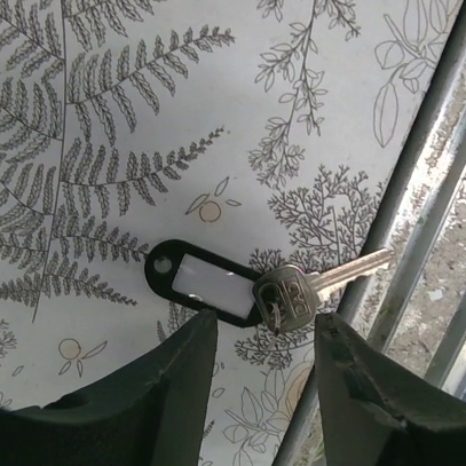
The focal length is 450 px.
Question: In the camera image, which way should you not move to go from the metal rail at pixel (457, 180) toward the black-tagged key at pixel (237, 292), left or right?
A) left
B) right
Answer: B

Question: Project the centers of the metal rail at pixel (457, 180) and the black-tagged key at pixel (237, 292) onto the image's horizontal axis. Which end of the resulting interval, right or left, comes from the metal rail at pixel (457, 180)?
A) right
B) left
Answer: A

